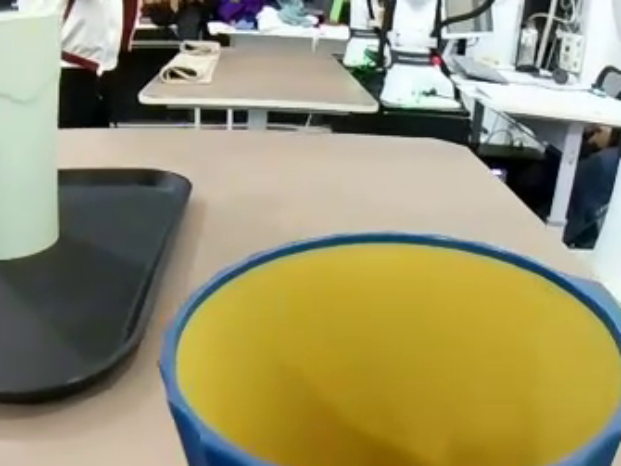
> Report the depth value at the point at (375, 388). (in centimetres) Return JSON.
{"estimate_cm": 13.4}
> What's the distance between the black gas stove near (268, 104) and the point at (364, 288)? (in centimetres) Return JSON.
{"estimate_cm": null}
> Is a tumbler in the frame? Return JSON.
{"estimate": true}
> i need the depth for the point at (266, 234)
(in centimetres) Return JSON.
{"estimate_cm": 49.3}
